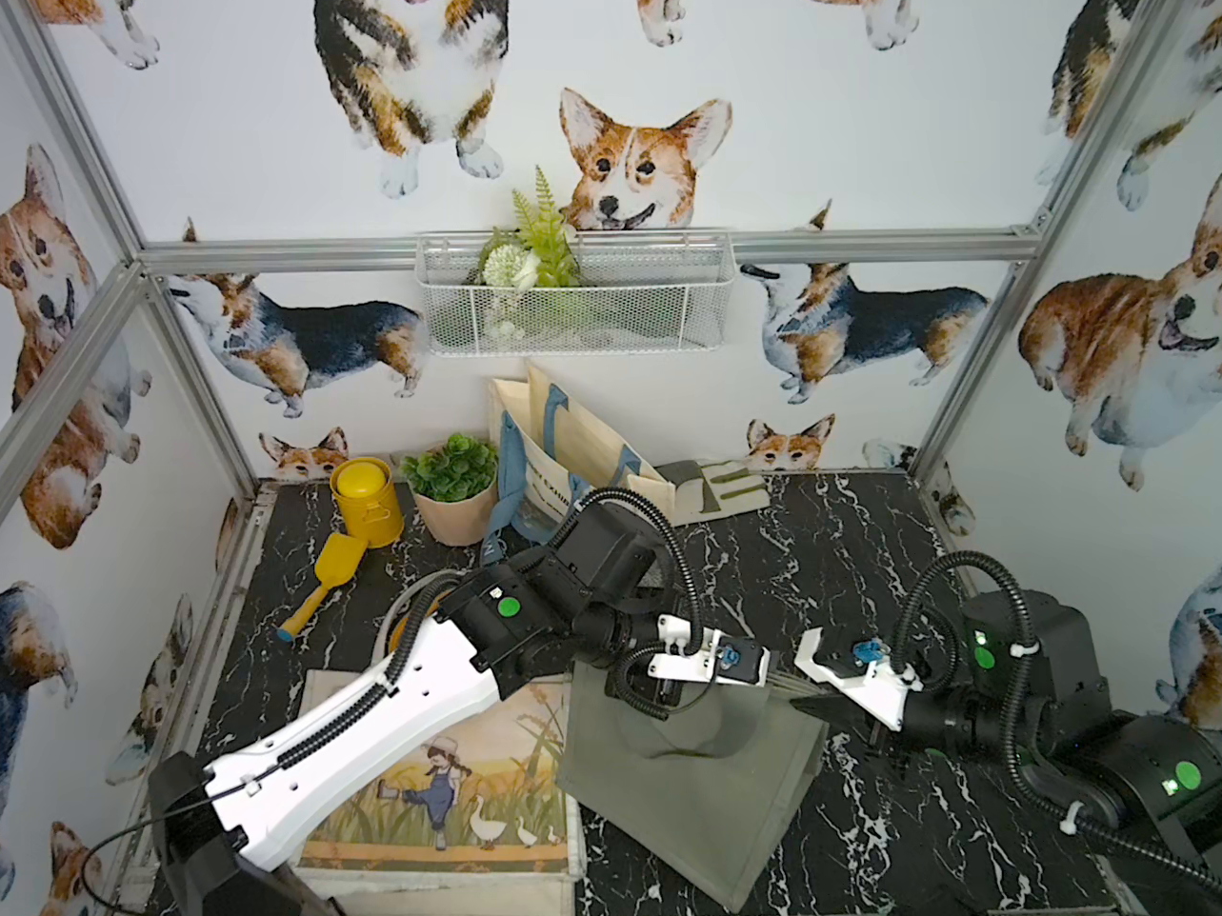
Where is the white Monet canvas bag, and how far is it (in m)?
(544, 896), 0.798 m
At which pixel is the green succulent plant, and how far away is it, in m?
(462, 467), 1.050 m
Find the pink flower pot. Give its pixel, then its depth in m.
(460, 523), 1.091 m
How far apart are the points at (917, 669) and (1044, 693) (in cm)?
12.2
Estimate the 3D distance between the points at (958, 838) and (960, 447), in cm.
65.2
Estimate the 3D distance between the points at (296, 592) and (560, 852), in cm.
56.9
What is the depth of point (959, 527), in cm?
119.4
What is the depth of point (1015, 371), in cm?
102.9
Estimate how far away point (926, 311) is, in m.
1.045
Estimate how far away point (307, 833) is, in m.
0.443
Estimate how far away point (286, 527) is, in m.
1.179
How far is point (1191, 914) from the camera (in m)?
0.407
